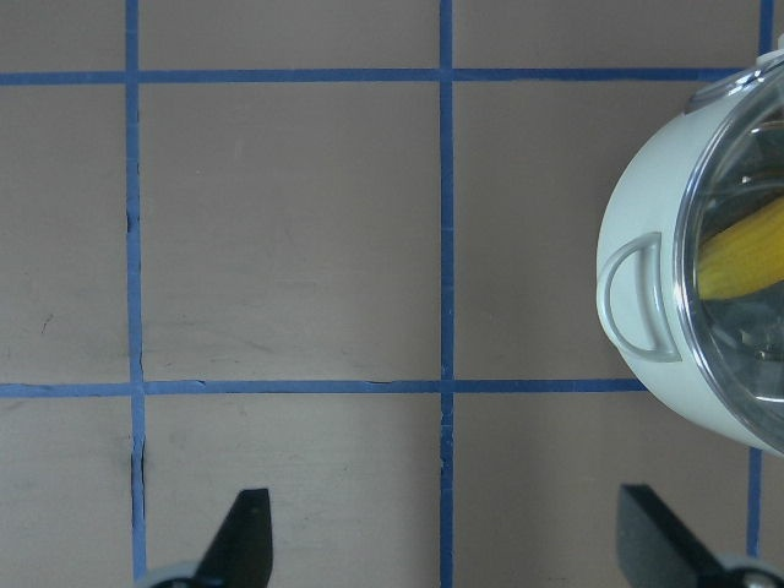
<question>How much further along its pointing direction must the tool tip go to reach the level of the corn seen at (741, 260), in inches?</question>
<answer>7.6</answer>
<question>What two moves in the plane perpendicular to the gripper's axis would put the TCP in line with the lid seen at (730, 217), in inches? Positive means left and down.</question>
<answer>[-8.3, -3.4]</answer>
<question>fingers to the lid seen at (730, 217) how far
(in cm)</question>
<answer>32.3</answer>
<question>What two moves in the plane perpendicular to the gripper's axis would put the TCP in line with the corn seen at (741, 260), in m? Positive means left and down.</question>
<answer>[-0.201, -0.059]</answer>
